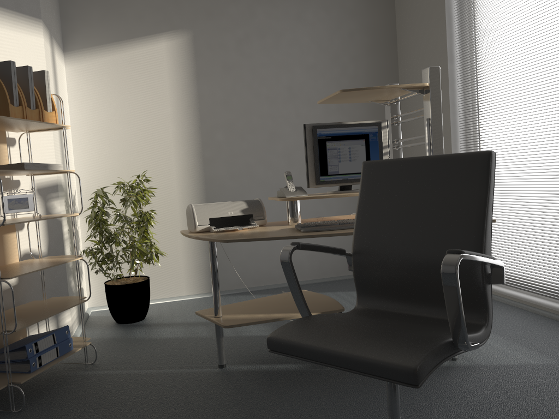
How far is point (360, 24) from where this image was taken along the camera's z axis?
4.57 m

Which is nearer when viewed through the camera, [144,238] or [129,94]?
[144,238]

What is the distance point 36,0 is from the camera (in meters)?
3.12

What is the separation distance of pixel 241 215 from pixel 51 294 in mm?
1365

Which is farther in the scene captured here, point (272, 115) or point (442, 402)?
point (272, 115)

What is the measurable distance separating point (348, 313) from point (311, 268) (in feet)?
9.31

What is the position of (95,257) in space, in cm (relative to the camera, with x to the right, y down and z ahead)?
(-133, 34, 350)

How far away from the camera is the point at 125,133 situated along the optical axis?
4079 mm

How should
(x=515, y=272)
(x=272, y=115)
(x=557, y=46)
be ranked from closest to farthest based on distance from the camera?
(x=557, y=46), (x=515, y=272), (x=272, y=115)

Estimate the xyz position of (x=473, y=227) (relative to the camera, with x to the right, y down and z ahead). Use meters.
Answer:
(0.61, 0.06, 1.53)

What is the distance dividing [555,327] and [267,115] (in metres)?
2.78

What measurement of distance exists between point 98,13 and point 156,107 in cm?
88

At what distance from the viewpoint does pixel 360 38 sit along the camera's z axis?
4573mm

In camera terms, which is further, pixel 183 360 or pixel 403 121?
pixel 403 121

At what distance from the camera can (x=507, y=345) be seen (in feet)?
8.73

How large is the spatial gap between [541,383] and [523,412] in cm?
32

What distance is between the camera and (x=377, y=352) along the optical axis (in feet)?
4.08

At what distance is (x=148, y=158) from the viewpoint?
4.13 metres

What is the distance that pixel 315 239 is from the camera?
179 inches

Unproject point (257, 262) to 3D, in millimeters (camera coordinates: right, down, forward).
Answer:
(-202, 481, 4418)

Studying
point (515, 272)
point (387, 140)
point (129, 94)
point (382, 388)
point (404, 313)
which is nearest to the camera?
point (404, 313)

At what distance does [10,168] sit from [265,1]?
2.80 metres

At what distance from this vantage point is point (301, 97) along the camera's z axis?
445 cm
